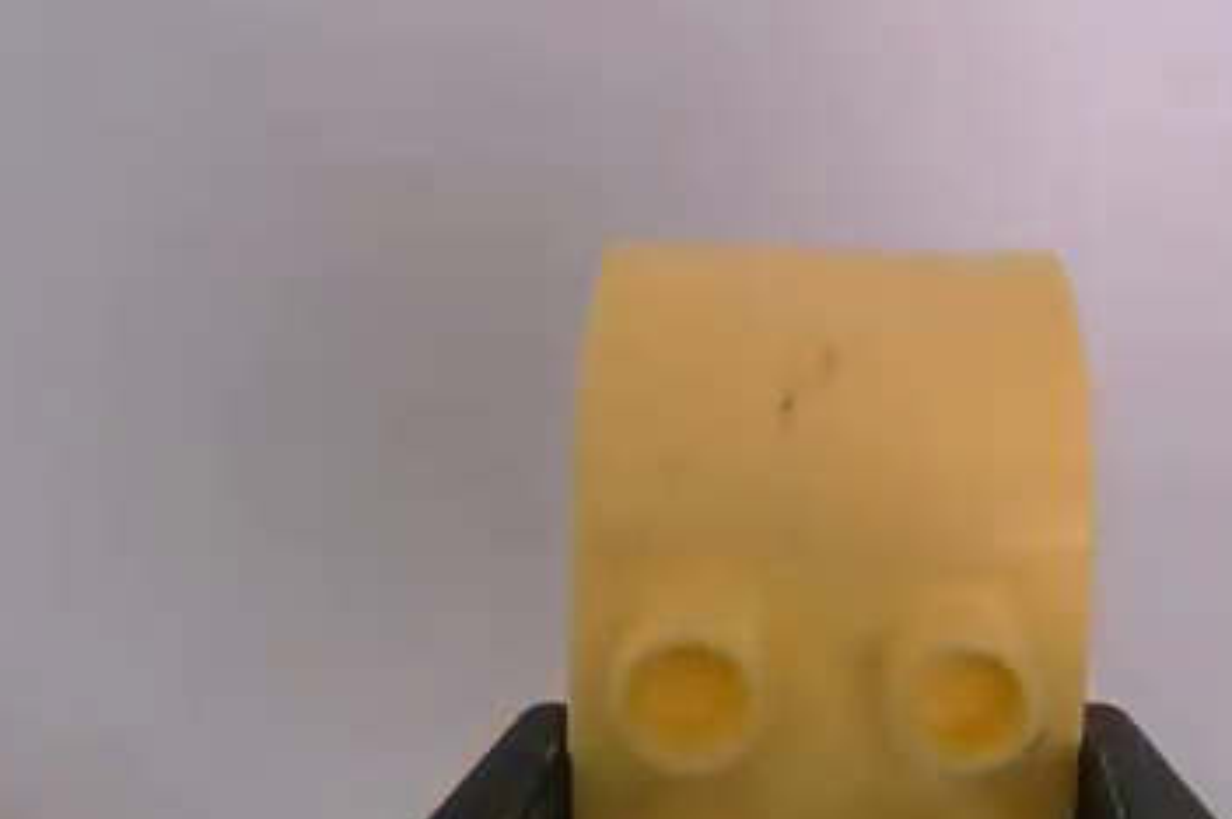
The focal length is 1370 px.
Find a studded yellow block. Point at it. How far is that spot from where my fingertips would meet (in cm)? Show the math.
Where the fingertips would meet: pixel (807, 785), depth ≈ 9.5 cm
Studded yellow block: pixel (827, 624), depth ≈ 8.2 cm
Forward = object depth - fingertip depth = 8.2 - 9.5 = -1.3 cm
Right of the fingertips ≈ 0.1 cm
Down from the fingertips ≈ -1.4 cm
Straight-line distance = sqrt(forward^2 + right^2 + down^2) = sqrt((-1.3)^2 + 0.1^2 + (-1.4)^2) = 1.9 cm
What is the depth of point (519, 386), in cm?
23.5
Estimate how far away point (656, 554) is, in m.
0.082
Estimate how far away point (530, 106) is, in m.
0.227
